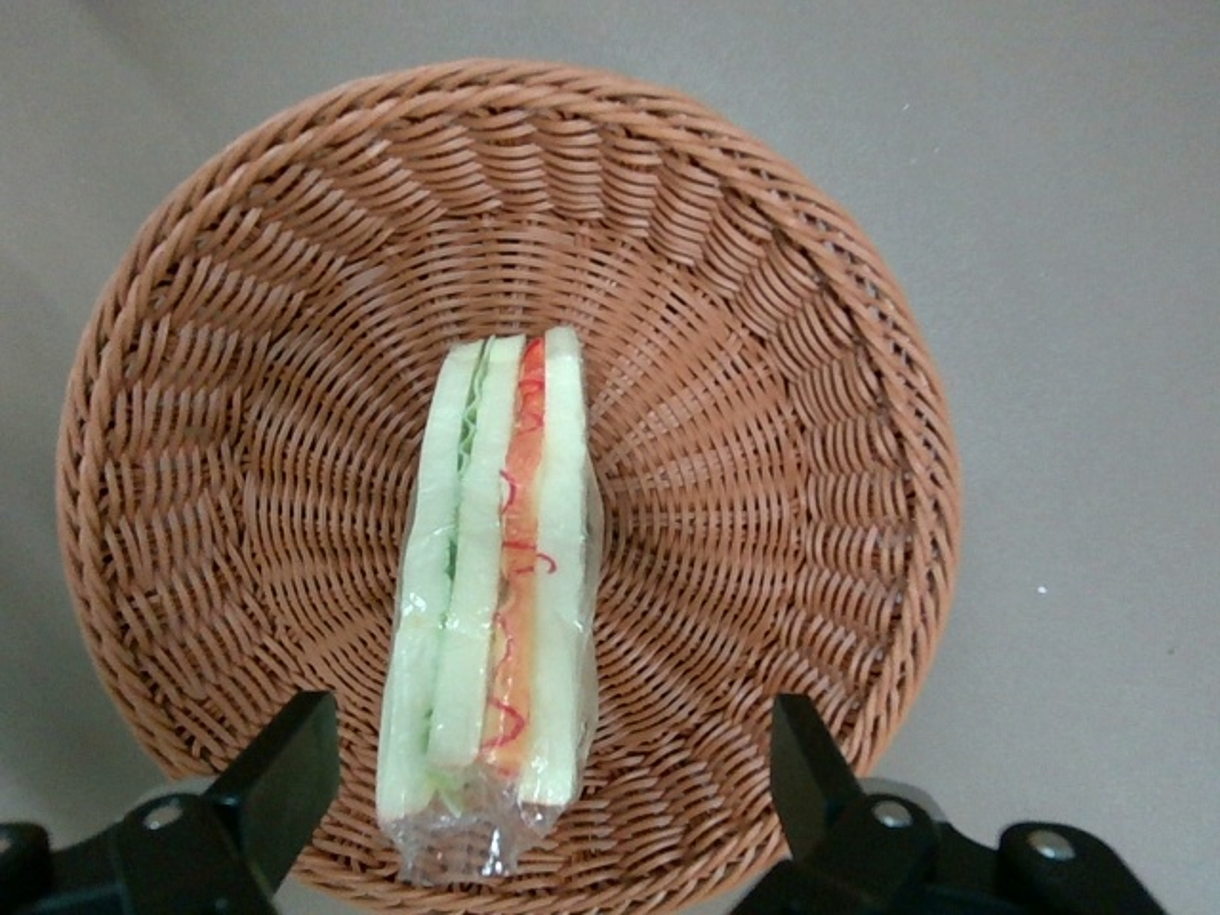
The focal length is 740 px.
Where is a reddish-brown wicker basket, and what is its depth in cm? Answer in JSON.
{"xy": [801, 401], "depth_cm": 26.9}
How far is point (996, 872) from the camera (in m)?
0.10
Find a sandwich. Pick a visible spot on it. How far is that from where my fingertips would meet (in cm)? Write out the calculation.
Where the fingertips would meet: at (560, 704), depth ≈ 16.3 cm
Sandwich: at (498, 593), depth ≈ 19.6 cm
Ahead = object depth − fingertip depth = 19.6 − 16.3 = 3.3 cm
Right of the fingertips ≈ -1.9 cm
Down from the fingertips ≈ -1.9 cm
Distance = √(ahead² + right² + down²) = √(3.3² + (-1.9)² + (-1.9)²) = 4.3 cm
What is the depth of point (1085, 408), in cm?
28.3
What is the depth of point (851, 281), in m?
0.22
